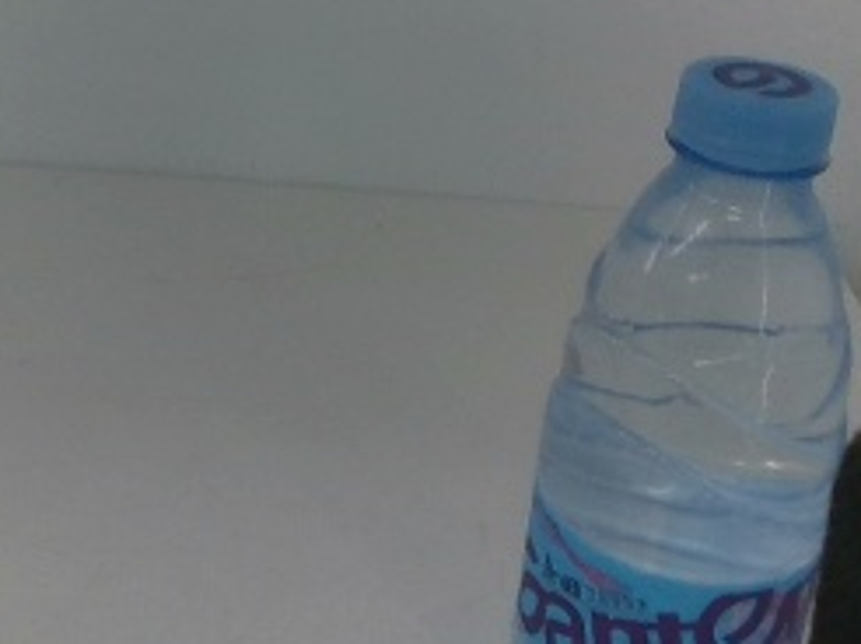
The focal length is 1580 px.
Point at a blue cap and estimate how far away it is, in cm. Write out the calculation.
Position in the image: (757, 106)
Edges: (677, 104), (829, 129)
Span in the image = sqrt((829 - 677)^2 + (129 - 104)^2) = 154 px
Real span: about 2.9 cm
Distance from the camera = focal length * real span / span in the image = 1580 * 2.9 / 154 = 29.8 cm
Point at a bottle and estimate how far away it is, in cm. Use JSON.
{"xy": [694, 414], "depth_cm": 32.9}
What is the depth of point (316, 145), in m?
0.65
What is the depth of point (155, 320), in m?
0.55
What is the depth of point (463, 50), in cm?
63.2
